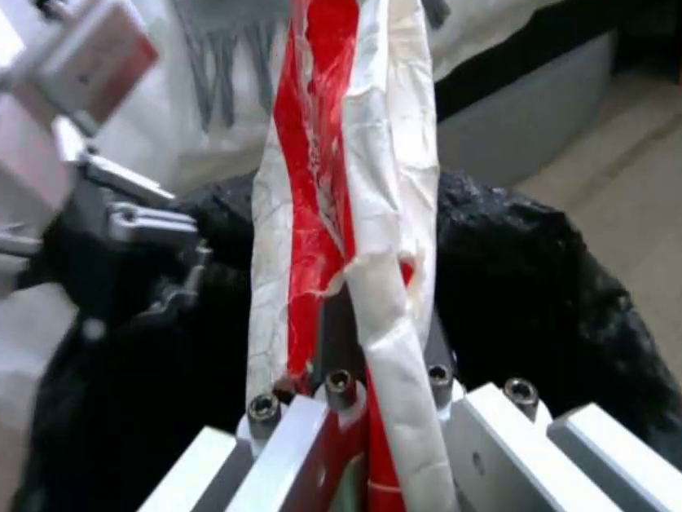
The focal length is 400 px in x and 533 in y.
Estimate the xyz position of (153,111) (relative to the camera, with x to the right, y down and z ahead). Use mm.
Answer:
(-227, -132, 481)

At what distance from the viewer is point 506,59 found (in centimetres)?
87.0

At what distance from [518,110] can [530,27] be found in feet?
0.448

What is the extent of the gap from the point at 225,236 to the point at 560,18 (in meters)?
1.019

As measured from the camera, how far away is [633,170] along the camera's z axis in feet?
3.042

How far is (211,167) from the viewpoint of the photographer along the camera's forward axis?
0.549 m

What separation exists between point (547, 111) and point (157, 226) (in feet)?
3.413

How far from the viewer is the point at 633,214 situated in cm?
81.1

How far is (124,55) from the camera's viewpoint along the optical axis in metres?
0.155

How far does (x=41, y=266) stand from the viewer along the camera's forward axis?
0.499ft

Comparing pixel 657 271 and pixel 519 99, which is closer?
pixel 657 271

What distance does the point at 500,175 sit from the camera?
96.2 centimetres

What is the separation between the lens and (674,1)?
1267 mm

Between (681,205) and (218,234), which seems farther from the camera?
(681,205)

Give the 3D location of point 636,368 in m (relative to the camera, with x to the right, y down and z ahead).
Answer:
(0.104, 0.029, 0.140)

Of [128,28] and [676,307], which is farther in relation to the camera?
[676,307]

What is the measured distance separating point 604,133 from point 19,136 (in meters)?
1.301

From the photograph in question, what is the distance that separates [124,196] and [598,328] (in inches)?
8.00

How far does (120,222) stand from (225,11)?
0.413 metres

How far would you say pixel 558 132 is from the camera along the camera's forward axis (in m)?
1.033

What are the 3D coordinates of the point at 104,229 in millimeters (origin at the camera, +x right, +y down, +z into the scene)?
(-94, -8, 158)

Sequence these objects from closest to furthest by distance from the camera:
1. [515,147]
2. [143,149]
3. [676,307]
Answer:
[143,149] < [676,307] < [515,147]

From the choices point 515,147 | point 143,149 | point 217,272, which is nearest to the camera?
point 217,272
